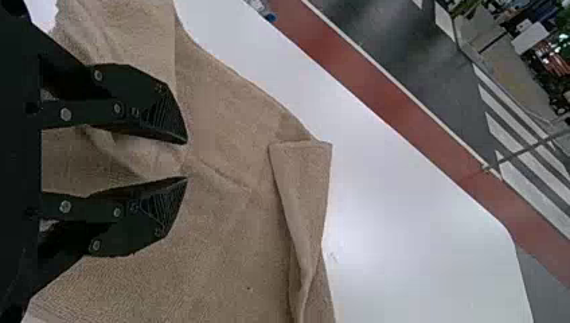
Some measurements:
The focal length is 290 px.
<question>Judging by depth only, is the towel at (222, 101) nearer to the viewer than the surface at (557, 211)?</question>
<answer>Yes</answer>
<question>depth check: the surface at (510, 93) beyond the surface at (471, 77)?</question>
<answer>Yes</answer>
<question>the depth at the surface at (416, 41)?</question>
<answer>Approximately 13.9 feet</answer>
